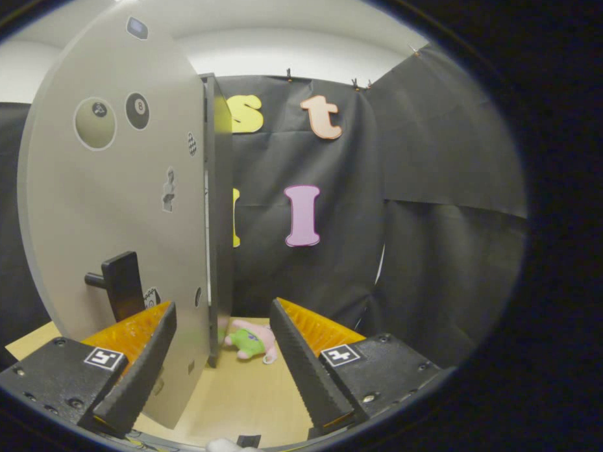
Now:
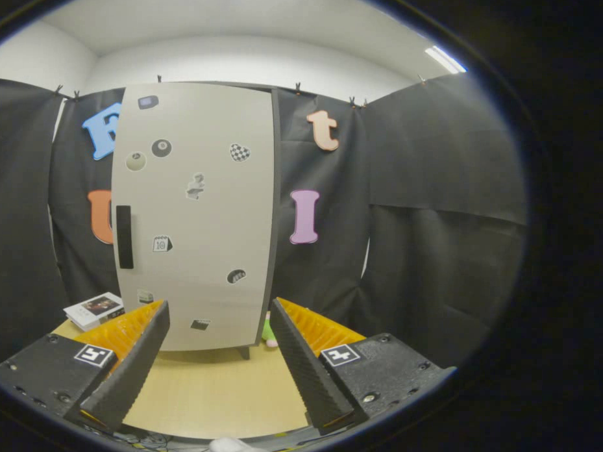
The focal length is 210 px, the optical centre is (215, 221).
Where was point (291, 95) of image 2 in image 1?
[282, 82]
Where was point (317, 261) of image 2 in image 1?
[323, 264]
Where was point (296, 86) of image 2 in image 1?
[287, 72]
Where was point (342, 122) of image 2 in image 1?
[344, 107]
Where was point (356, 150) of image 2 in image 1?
[364, 138]
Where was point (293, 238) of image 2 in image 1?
[289, 240]
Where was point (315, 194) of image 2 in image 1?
[314, 190]
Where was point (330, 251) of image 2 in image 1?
[338, 253]
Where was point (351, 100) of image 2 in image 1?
[354, 83]
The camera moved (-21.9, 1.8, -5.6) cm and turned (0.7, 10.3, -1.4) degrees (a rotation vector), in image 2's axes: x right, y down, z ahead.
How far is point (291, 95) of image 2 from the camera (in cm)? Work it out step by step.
Match in image 1: (282, 82)
Lens distortion: too large to triangulate
Depth ≈ 95.5 cm
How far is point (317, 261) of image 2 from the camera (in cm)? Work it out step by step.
Match in image 1: (323, 264)
Lens distortion: too large to triangulate
Depth ≈ 103.4 cm
